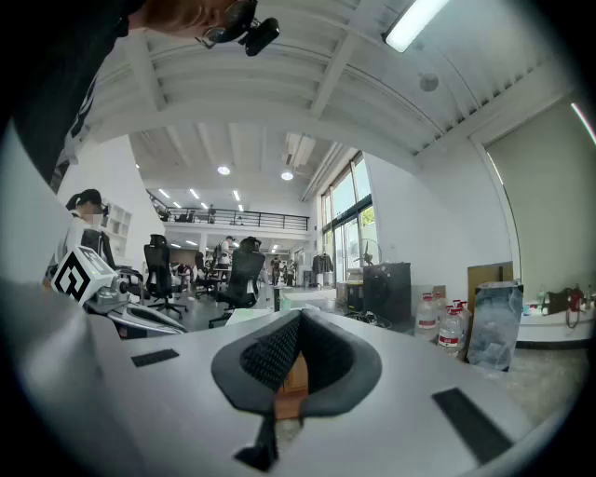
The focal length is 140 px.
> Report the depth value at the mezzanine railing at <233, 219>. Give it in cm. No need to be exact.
714 cm
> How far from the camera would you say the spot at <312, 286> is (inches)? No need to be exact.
259 in
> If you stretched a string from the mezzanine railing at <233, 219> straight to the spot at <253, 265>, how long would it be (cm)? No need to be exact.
638 cm
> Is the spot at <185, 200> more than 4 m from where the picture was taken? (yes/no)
Yes
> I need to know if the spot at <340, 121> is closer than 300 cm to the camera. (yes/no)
Yes
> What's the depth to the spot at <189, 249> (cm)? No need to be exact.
676 cm
